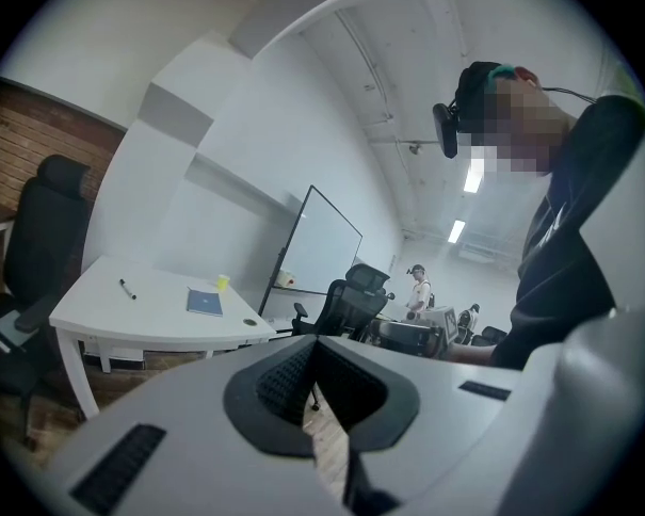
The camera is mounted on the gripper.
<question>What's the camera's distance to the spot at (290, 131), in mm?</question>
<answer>About 1088 millimetres.</answer>
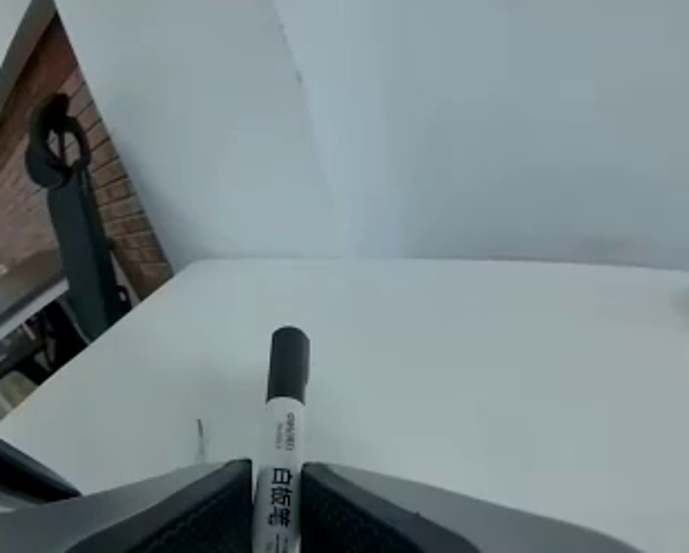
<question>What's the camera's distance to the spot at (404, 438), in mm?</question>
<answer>About 199 millimetres.</answer>
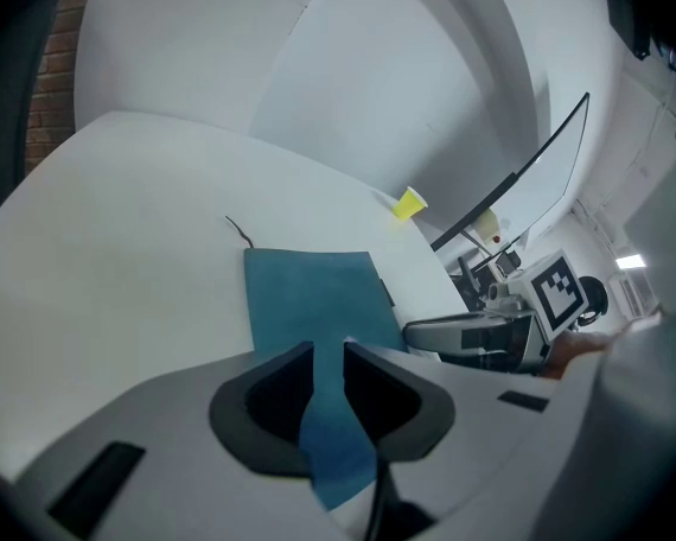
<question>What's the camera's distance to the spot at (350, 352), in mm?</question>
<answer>About 104 millimetres.</answer>
